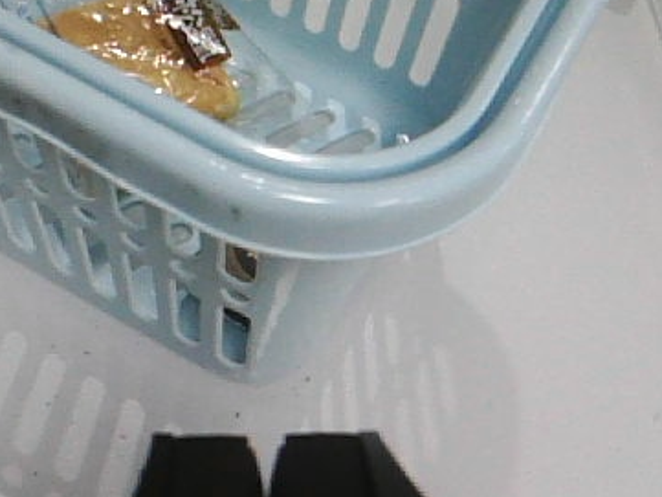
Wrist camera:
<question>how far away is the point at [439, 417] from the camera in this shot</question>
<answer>38.0 cm</answer>
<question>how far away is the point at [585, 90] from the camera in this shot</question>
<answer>48.9 cm</answer>
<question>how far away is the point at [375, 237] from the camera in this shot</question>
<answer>20.6 cm</answer>
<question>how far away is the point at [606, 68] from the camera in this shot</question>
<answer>50.0 cm</answer>
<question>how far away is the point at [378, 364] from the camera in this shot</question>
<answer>38.8 cm</answer>
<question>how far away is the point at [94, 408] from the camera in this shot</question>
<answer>35.6 cm</answer>
